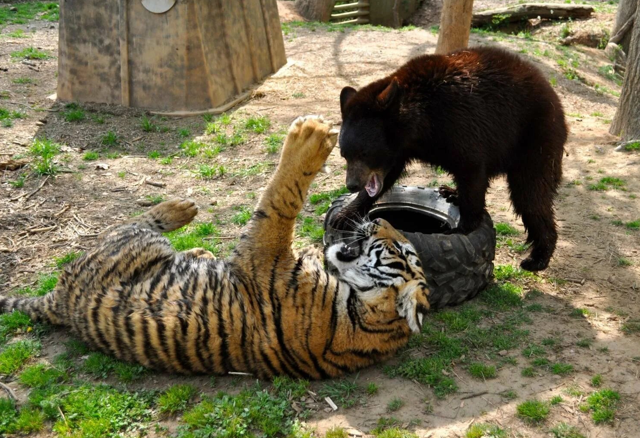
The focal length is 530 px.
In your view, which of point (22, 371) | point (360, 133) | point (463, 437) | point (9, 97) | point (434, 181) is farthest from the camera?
point (9, 97)

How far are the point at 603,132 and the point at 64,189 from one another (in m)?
8.27

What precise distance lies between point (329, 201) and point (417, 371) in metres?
2.98

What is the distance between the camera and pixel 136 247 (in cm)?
427

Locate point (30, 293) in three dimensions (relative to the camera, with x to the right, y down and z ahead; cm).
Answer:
(-265, 68, 487)

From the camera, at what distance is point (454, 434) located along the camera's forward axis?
3.37 meters

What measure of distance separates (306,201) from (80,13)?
543 centimetres

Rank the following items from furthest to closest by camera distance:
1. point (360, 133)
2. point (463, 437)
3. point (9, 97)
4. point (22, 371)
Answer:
point (9, 97), point (360, 133), point (22, 371), point (463, 437)

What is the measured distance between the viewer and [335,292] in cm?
391

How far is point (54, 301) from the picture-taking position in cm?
422

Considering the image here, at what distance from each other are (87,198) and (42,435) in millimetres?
3709

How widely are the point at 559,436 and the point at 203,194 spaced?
483 centimetres

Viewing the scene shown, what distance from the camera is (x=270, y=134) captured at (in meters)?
8.27

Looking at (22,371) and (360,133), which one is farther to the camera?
(360,133)

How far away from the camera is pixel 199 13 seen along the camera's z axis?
28.4 ft

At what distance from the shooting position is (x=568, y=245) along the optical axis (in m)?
5.77

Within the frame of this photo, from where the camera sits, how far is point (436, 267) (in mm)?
4394

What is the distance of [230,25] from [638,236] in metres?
7.21

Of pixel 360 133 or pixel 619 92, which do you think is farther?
pixel 619 92

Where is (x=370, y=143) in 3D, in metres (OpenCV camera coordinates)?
(0.46, -0.69, 4.86)

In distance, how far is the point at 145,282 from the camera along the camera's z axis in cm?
401

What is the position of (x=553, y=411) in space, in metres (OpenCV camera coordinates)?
(1.55, 1.28, 3.53)

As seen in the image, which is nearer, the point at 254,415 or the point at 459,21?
the point at 254,415
